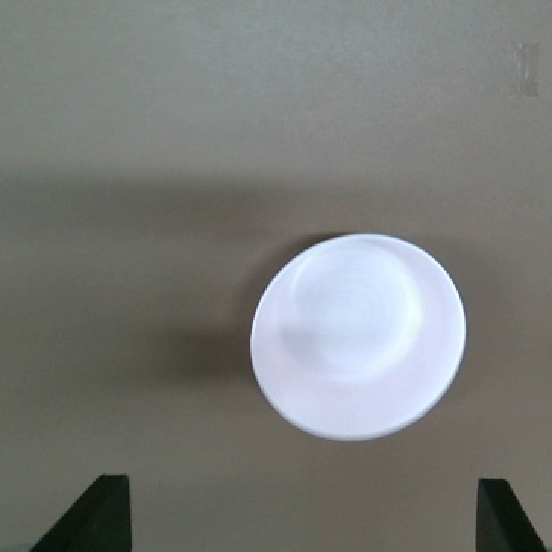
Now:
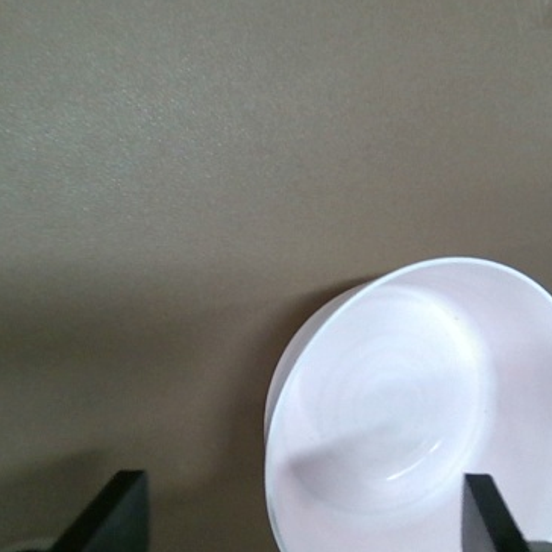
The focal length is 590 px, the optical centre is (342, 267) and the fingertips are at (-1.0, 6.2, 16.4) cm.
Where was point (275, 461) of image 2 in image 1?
[266, 324]
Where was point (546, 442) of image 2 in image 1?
[434, 364]
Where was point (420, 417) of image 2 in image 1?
[368, 327]
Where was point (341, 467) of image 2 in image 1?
[310, 341]
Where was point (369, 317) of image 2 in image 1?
[347, 257]
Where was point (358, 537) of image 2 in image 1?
[311, 385]
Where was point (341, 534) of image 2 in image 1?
[301, 379]
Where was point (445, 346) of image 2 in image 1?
[390, 286]
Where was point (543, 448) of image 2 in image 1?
[432, 367]
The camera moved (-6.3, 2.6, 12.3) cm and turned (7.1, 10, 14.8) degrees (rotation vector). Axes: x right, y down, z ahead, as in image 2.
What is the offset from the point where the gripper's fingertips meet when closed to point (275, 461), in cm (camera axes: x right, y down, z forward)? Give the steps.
Same point in image 1: (266, 324)
Lens distortion: small
Without the rotation = (266, 324) rotated by (-7.1, -10, -14.8) degrees = (184, 435)
Parallax in x = 184 - 275 = -91 px
Pixels from centre = 184 - 342 = -158 px
Depth = (focal length * move right - pixels from centre * move ahead) / parallax = (590 * (-6.3) - (-158) * 12.3) / (-91) = (-3717 - (-1943.4)) / (-91) = -1773.6 / (-91) = 19.5 cm
Right of the camera = (x - centre x) * depth / focal length = (275 - 342) * 19.5 / 590 = -2.2 cm
Down from the camera = (y - centre y) * depth / focal length = (461 - 267) * 19.5 / 590 = 6.4 cm
Offset = (right, down, depth) - fingertips = (-2.2, 6.4, 19.5) - (-1.0, 6.2, 16.4) = (-1.2, 0.2, 3.1) cm
Would closing now pinch that exact spot? no
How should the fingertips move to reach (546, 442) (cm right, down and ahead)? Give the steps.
Same point in image 1: (434, 364)
Lens distortion: small
Without the rotation = (434, 364) rotated by (-7.1, -10, -14.8) degrees = (364, 424)
Parallax in x = 364 - 546 = -182 px
Pixels from centre = 364 - 342 = 22 px
Depth = (focal length * move right - pixels from centre * move ahead) / parallax = (590 * (-6.3) - 22 * 12.3) / (-182) = (-3717 - 270.6) / (-182) = -3987.6 / (-182) = 21.9 cm
Right of the camera = (x - centre x) * depth / focal length = (546 - 342) * 21.9 / 590 = 7.6 cm
Down from the camera = (y - centre y) * depth / focal length = (442 - 267) * 21.9 / 590 = 6.5 cm
Offset = (right, down, depth) - fingertips = (7.6, 6.5, 21.9) - (-1.0, 6.2, 16.4) = (8.6, 0.3, 5.5) cm
Would closing now pinch that exact spot? no
